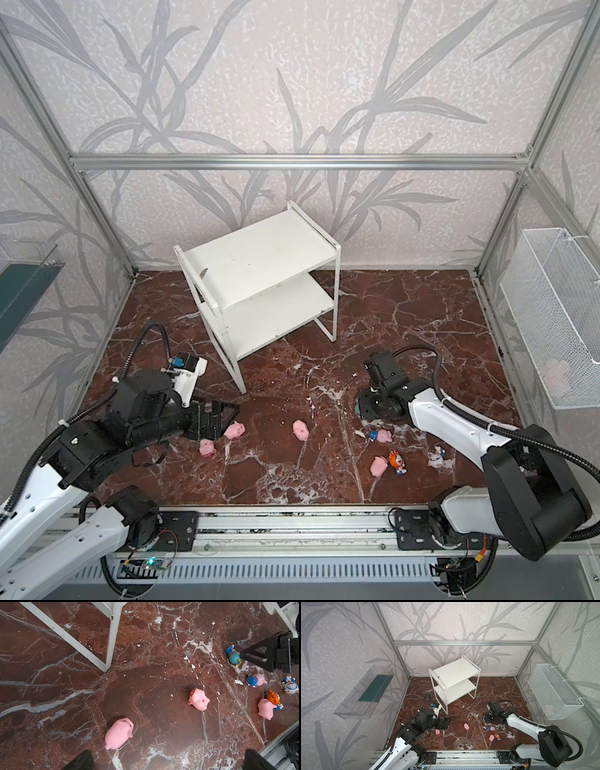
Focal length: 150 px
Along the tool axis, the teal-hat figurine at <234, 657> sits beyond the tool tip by 0.296m.
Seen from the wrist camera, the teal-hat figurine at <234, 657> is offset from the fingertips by 0.168m right.
